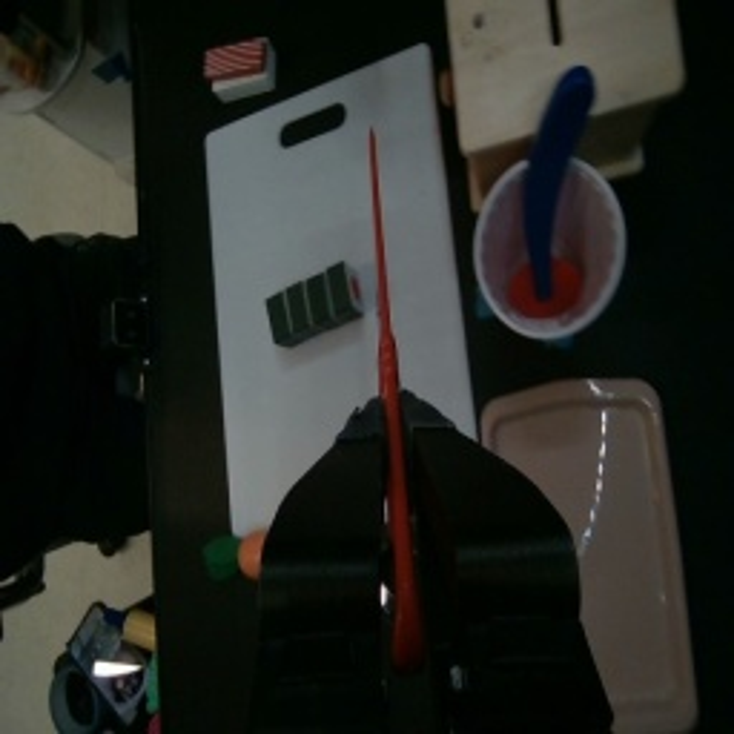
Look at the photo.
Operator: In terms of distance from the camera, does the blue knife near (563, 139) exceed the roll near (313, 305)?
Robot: No
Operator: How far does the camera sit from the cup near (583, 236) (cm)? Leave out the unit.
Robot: 35.4
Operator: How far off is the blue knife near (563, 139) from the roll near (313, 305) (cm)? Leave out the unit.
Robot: 24.6
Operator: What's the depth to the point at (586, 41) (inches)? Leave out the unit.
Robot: 12.7
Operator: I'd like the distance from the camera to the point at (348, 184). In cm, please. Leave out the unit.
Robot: 48.4
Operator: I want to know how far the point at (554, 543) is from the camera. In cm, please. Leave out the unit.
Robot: 7.3
